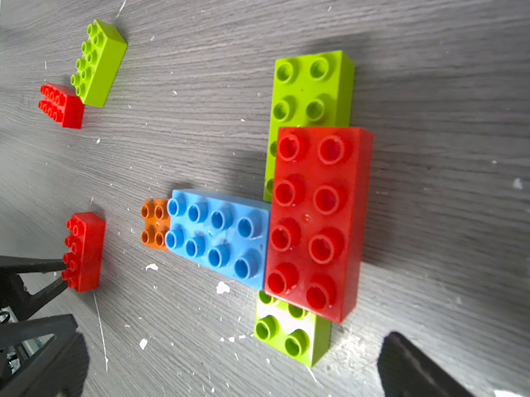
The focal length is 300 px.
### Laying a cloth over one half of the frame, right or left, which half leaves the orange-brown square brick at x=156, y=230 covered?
left

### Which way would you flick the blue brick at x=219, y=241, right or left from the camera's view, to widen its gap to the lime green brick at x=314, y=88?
left

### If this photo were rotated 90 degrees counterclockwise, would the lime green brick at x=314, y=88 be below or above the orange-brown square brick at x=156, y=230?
above

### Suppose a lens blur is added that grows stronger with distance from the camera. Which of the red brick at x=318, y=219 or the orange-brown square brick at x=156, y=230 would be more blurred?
the orange-brown square brick

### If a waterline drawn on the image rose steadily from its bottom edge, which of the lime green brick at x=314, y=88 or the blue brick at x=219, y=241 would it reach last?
the lime green brick

